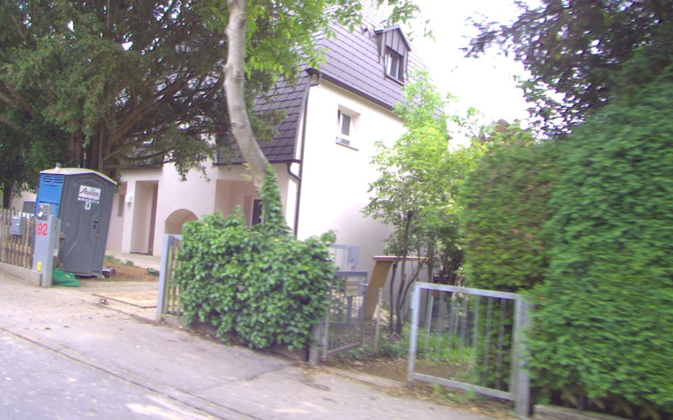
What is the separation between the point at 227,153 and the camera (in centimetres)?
993

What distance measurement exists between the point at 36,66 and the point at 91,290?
385 centimetres

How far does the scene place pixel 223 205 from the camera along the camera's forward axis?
16970 mm

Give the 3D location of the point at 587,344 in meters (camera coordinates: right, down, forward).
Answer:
(2.12, 1.11, 4.51)

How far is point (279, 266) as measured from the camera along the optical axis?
583 cm

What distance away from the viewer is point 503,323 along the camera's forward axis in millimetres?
5384

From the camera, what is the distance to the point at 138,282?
10883 millimetres

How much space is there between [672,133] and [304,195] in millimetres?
11599

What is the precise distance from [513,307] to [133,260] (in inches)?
556

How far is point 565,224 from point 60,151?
10.0 metres

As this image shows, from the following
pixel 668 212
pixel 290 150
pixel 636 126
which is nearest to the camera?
pixel 668 212

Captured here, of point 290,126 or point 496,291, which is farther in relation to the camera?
point 290,126

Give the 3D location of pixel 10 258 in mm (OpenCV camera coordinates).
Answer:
(-5901, 837, 8800)

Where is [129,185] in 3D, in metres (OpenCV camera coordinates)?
(-8.30, -0.96, 19.92)

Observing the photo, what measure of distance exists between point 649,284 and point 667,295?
0.48 feet

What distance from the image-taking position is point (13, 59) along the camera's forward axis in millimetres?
9337

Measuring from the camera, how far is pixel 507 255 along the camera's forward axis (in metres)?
5.19

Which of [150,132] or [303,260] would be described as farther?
[150,132]

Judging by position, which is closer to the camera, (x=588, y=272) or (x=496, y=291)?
(x=588, y=272)

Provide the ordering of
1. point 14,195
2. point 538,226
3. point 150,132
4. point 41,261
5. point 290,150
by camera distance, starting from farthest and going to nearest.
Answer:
1. point 14,195
2. point 290,150
3. point 150,132
4. point 41,261
5. point 538,226

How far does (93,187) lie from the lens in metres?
10.2

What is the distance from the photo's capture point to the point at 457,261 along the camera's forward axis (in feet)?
55.4

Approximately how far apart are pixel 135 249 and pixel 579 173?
18107mm
